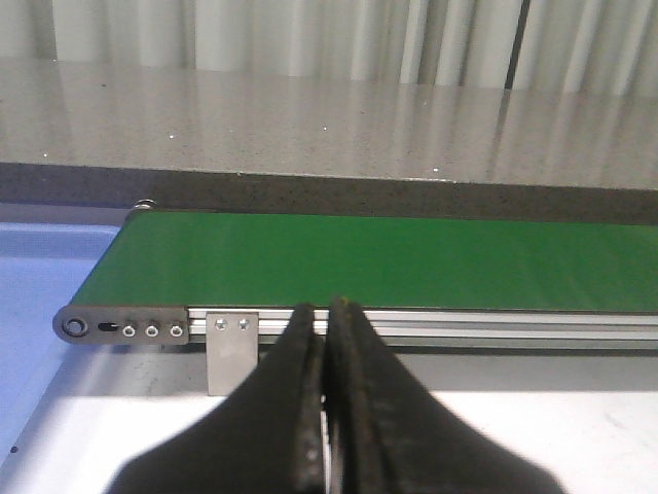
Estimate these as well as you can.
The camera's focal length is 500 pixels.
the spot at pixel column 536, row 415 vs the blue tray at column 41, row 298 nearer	spot at pixel column 536, row 415
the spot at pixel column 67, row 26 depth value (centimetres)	102
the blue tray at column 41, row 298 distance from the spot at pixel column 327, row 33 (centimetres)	85
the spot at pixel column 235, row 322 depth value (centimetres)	33
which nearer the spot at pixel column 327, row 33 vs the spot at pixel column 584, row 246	spot at pixel column 584, row 246
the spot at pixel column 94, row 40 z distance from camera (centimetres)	104
